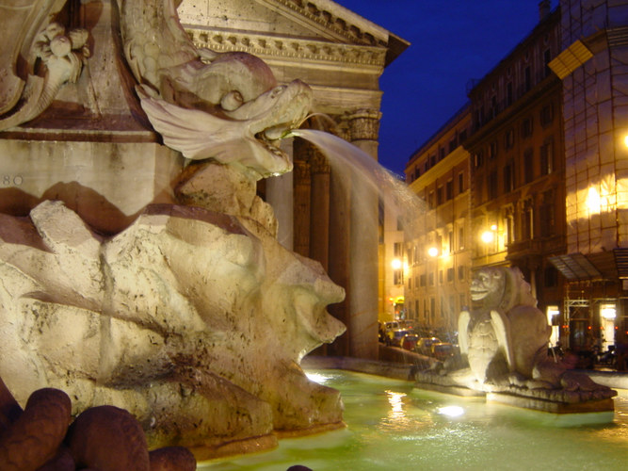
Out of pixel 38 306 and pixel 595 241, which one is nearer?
pixel 38 306

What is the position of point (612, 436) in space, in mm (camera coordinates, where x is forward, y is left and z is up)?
(4828, -2000, -1347)

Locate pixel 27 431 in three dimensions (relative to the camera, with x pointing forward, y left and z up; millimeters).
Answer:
(1694, 673, -462)

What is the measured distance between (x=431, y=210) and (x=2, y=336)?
143 feet

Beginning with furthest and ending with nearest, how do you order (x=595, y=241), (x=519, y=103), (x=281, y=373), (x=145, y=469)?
(x=519, y=103)
(x=595, y=241)
(x=281, y=373)
(x=145, y=469)

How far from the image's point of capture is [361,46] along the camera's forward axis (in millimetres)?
18875

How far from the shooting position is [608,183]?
21734mm

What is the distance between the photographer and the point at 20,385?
3900 millimetres

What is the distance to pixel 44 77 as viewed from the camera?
460 cm

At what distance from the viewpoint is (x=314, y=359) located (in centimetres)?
1333

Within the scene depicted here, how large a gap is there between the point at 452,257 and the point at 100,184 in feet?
127

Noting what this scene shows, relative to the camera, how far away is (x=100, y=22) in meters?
4.81

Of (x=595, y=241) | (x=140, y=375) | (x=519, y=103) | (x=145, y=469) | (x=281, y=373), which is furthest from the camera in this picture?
(x=519, y=103)

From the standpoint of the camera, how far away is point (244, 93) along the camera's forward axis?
15.5 ft

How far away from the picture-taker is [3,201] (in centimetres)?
441

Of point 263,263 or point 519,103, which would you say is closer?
point 263,263

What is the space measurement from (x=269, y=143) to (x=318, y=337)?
1330 mm

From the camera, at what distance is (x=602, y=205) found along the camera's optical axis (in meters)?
22.0

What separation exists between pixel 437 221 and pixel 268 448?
42.2 m

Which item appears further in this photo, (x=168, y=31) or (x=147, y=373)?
(x=168, y=31)

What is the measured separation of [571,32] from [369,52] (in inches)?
377

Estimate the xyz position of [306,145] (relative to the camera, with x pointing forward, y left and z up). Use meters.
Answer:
(22.75, 0.24, 2.84)

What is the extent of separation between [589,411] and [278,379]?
276 centimetres
